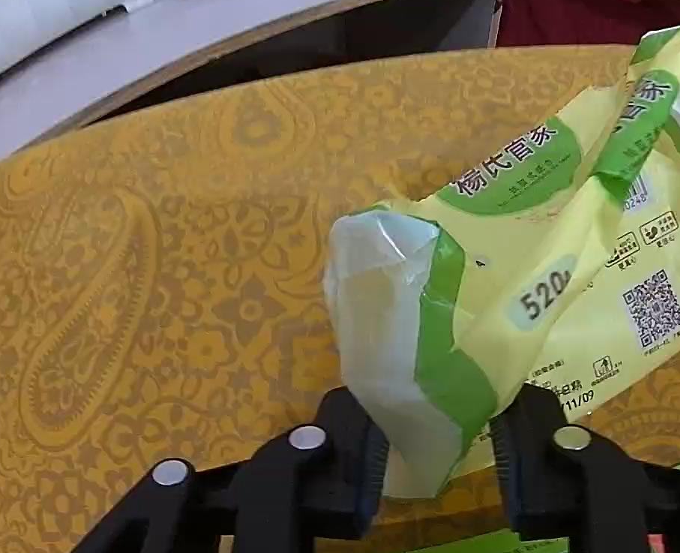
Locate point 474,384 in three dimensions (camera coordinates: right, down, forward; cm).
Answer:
(2.4, 2.0, 7.9)

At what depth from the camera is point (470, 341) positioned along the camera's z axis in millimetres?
78

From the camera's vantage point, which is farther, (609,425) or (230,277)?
(230,277)

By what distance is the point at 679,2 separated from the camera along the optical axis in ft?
1.017

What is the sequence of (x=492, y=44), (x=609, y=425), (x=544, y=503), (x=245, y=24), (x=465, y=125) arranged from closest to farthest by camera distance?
(x=544, y=503) < (x=609, y=425) < (x=465, y=125) < (x=245, y=24) < (x=492, y=44)

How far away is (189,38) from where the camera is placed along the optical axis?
365mm

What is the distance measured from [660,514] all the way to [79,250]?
10.10 inches

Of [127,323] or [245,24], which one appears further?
[245,24]

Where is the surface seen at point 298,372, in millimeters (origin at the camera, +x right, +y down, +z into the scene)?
(-17, 37, 175)

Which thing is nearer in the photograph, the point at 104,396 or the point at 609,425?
the point at 609,425

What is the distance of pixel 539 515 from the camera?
6.5 cm

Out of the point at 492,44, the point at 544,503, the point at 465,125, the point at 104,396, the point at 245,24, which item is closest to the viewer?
the point at 544,503

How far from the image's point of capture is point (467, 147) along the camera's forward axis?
221 millimetres

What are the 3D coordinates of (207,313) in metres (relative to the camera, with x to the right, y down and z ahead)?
(-0.057, 0.016, 0.192)

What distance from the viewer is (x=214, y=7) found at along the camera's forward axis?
0.393 m

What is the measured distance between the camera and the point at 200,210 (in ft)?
0.722

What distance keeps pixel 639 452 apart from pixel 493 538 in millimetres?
70

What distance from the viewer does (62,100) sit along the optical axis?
0.342 m

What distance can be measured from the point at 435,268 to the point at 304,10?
38.7 centimetres

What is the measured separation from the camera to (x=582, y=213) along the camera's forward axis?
0.082 meters

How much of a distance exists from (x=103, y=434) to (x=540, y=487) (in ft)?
0.562

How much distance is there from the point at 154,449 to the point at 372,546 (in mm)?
90

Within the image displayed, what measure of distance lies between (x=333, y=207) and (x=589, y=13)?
1.573 feet
